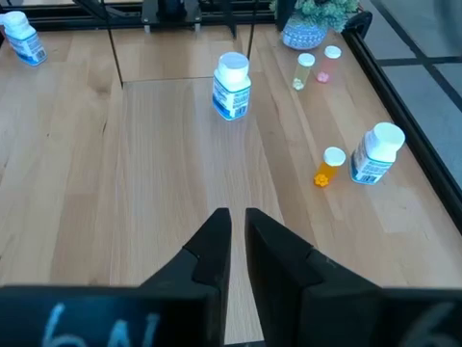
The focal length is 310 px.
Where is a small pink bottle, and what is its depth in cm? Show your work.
Pixel: (326, 68)
Edge pixels: (322, 82), (334, 46)
Span in pixels = √((334 - 322)² + (82 - 46)²) = 38 px
Real span ≈ 6.4 cm
Distance from the camera = focal length × real span / span in pixels = 310 × 6.4 / 38 = 52.2 cm
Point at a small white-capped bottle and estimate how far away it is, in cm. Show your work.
Pixel: (373, 155)
Edge pixels: (357, 182), (394, 125)
Span in pixels = √((394 - 357)² + (182 - 125)²) = 68 px
Real span ≈ 9.2 cm
Distance from the camera = focal length × real span / span in pixels = 310 × 9.2 / 68 = 41.9 cm
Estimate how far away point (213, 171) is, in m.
0.406
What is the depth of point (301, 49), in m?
0.624
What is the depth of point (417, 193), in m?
0.444
